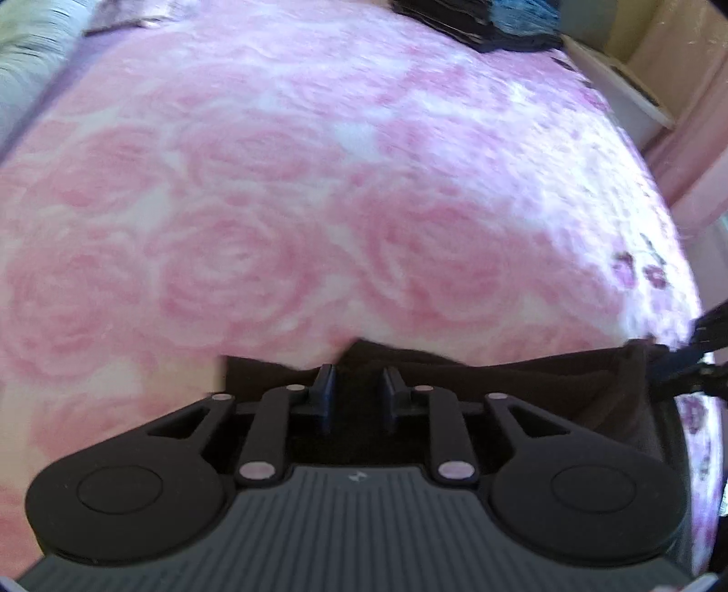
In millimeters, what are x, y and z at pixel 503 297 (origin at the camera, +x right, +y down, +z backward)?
(82, -1, -183)

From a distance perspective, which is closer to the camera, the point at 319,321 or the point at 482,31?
the point at 319,321

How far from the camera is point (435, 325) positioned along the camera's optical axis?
0.556 feet

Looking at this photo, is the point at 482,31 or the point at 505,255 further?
the point at 482,31

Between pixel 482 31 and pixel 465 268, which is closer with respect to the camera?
pixel 465 268

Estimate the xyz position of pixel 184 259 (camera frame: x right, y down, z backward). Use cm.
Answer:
(-9.6, -2.2, -16.6)

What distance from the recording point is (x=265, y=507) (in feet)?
0.163

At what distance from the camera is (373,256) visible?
7.14 inches

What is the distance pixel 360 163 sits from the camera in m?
0.209

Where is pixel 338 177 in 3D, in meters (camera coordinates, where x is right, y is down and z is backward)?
(-0.014, -0.075, -0.201)

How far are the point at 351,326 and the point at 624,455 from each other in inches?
5.11

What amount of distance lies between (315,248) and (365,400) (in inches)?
3.35

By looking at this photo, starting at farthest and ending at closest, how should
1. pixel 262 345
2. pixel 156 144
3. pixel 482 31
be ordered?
pixel 482 31 → pixel 156 144 → pixel 262 345

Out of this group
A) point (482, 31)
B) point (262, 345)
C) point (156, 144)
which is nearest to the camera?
point (262, 345)

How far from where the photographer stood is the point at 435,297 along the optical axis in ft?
0.579

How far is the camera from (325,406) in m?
0.094

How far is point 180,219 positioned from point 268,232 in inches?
2.22

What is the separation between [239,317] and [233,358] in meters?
0.022

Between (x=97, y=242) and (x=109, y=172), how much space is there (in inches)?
2.62

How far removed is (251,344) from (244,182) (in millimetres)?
102

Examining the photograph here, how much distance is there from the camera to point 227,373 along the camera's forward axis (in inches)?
5.54

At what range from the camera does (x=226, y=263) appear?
0.552 feet

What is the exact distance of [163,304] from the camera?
0.155 metres
